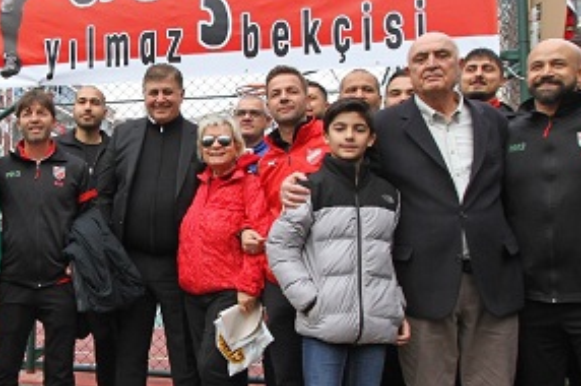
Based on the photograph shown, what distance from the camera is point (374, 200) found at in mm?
2752

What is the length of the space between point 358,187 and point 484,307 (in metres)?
0.73

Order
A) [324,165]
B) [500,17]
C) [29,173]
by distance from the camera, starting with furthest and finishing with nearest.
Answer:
[500,17] → [29,173] → [324,165]

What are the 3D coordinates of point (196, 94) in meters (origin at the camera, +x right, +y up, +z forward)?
(-0.63, 0.65, 4.30)

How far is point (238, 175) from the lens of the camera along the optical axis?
3254mm

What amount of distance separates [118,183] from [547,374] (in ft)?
7.14

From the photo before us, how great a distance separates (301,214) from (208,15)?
2.08 metres

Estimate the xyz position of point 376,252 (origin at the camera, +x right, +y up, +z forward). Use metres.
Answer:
(0.31, -0.23, 2.70)

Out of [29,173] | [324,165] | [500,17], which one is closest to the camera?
[324,165]

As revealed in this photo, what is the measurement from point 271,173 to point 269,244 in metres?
0.62

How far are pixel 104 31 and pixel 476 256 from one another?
2812 mm

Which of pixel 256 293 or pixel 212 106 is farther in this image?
pixel 212 106

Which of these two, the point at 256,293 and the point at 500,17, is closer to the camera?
the point at 256,293

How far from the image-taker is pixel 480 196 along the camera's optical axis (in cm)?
294

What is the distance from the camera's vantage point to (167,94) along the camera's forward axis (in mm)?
3447

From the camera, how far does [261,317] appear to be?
10.1ft

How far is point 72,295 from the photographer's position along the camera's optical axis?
332cm

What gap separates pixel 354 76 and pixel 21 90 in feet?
7.65

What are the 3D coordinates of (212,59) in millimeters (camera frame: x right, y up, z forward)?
(-524, 873, 4278)

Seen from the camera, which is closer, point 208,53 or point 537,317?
point 537,317

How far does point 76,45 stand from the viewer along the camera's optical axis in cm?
435

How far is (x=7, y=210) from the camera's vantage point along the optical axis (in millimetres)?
3267

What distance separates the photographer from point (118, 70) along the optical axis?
14.3ft
